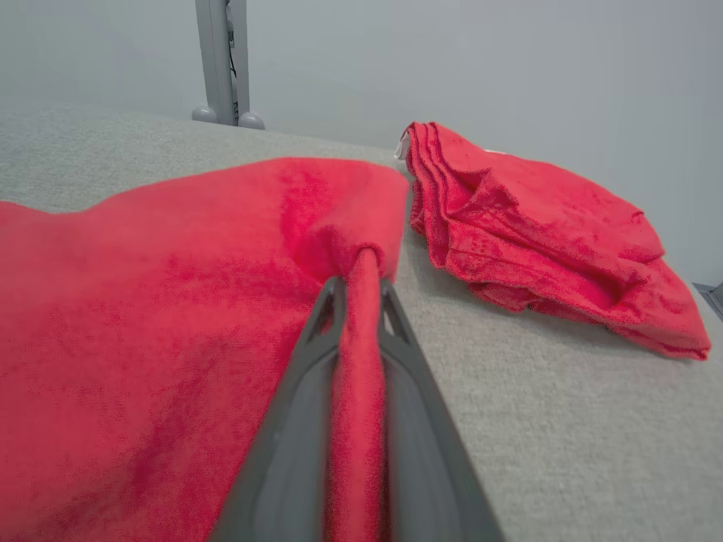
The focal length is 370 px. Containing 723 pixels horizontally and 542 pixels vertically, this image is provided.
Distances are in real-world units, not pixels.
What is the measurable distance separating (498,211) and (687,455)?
0.439ft

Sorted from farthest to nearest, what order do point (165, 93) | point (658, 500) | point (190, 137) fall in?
point (165, 93)
point (190, 137)
point (658, 500)

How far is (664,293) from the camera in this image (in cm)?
17.6

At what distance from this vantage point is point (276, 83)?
0.539m

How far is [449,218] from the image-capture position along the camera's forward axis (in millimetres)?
173

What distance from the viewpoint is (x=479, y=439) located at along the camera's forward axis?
142 millimetres

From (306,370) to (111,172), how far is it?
0.713ft

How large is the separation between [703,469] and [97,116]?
42.3cm

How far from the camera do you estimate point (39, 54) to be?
1.679ft

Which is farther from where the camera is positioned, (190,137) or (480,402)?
(190,137)

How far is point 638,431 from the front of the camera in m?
0.157

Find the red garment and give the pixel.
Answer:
[108,339]

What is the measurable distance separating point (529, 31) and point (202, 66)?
45.5cm

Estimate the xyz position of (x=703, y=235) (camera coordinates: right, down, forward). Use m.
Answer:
(0.663, -0.069, 0.689)

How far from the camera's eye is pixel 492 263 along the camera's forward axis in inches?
6.65

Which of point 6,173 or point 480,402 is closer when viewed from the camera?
point 480,402

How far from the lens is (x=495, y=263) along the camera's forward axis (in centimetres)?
16.9

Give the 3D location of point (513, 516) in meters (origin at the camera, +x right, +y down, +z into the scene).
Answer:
(0.052, 0.085, 0.125)
